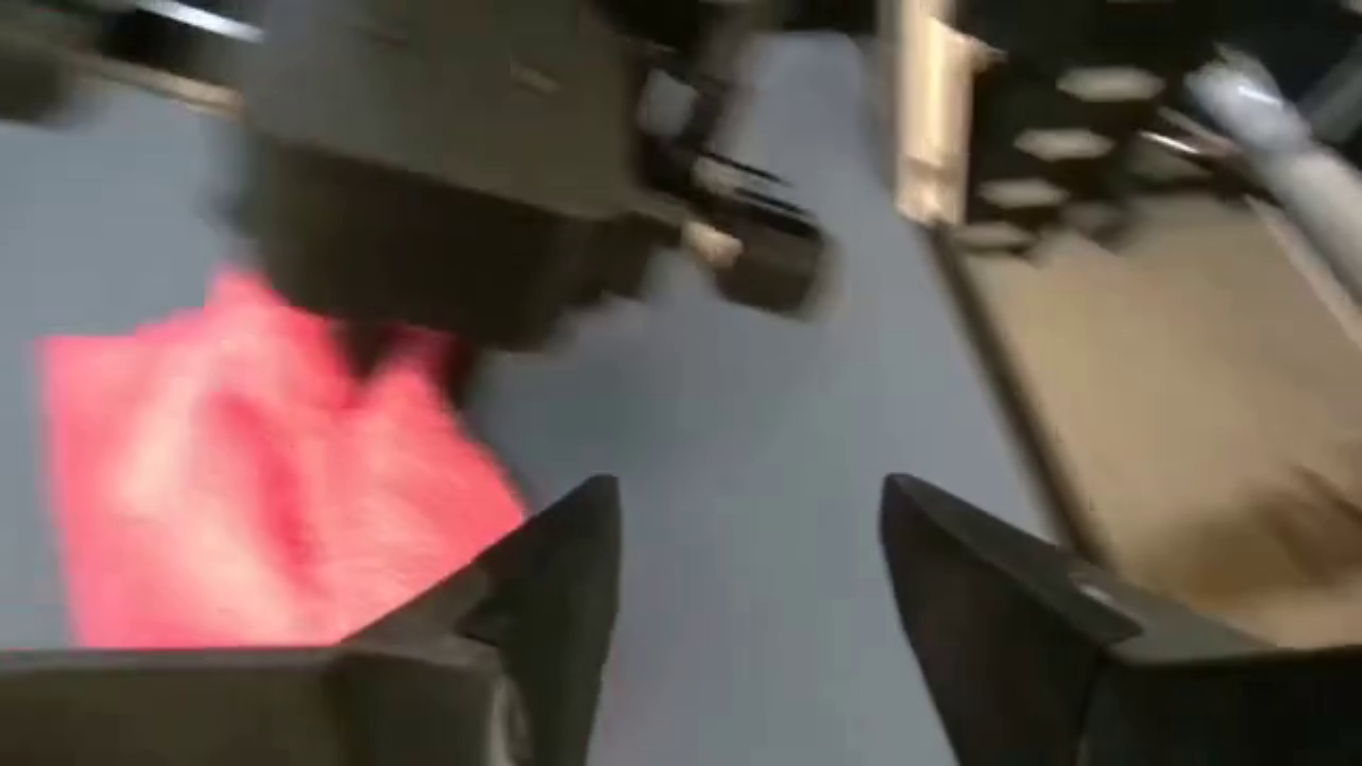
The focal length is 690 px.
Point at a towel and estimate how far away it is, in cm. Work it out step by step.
Position in the image: (258, 490)
Edge pixels: (51, 486), (465, 435)
Apparent size = sqrt((465 - 51)**2 + (486 - 435)**2) = 417 px
Actual size ~ 11.2 cm
Depth = focal length * actual size / apparent size = 690 * 11.2 / 417 = 18.5 cm
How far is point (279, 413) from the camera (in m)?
0.201
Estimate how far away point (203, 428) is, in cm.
19.9
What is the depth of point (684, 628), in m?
0.198
